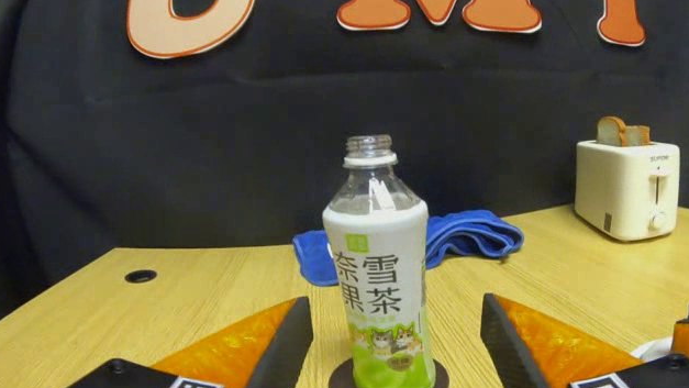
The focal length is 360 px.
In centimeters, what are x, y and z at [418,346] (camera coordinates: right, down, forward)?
(4.4, 11.4, 20.6)

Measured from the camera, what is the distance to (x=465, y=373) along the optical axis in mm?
235

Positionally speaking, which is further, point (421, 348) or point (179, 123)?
point (179, 123)

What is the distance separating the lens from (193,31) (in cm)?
47.1

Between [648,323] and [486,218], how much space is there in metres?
0.280

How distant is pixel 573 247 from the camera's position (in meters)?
0.424

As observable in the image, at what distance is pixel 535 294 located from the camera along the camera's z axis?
0.330m

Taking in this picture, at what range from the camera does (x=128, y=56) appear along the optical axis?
0.480 m

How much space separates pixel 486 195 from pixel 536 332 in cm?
52.7

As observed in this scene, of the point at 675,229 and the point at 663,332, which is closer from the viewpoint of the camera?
the point at 663,332

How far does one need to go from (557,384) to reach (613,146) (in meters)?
0.512

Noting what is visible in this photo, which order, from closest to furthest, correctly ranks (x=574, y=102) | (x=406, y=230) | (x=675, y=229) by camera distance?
(x=406, y=230), (x=675, y=229), (x=574, y=102)

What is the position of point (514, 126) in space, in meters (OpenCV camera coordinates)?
(0.303, -0.132, 0.563)

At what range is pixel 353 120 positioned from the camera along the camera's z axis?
1.760ft

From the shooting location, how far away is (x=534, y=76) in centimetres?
53.8

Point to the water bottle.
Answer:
(378, 269)

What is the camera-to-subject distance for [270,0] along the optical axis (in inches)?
18.23

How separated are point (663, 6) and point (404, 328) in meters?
0.907
